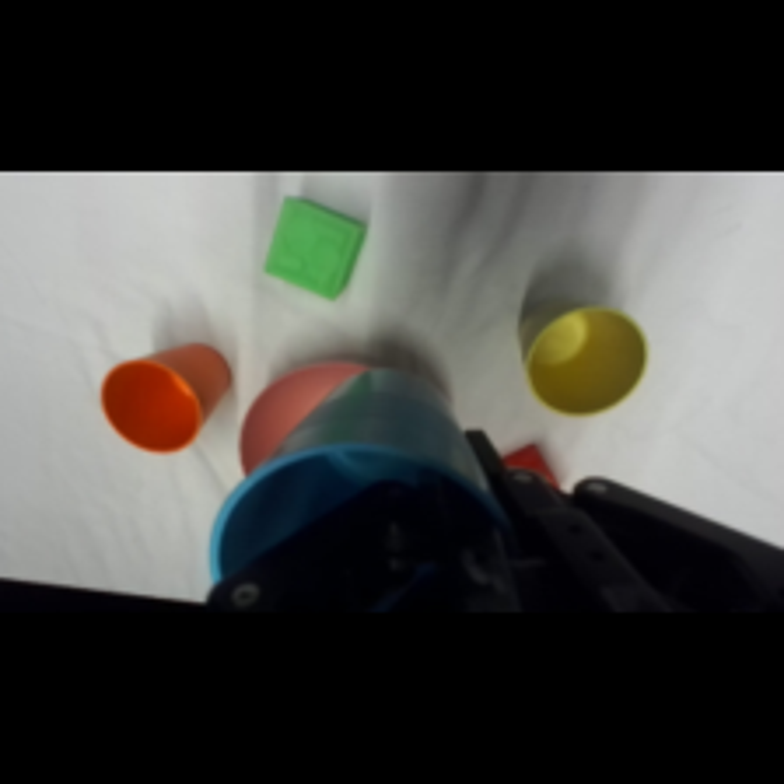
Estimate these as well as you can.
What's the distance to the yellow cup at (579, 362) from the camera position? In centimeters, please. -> about 35.0 cm
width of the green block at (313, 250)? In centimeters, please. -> about 5.6 cm
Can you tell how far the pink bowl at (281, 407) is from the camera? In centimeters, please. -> about 37.0 cm
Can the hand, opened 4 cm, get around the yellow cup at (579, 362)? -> no
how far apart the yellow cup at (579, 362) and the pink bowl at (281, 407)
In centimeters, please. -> about 25.5 cm
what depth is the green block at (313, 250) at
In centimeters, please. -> about 30.1 cm
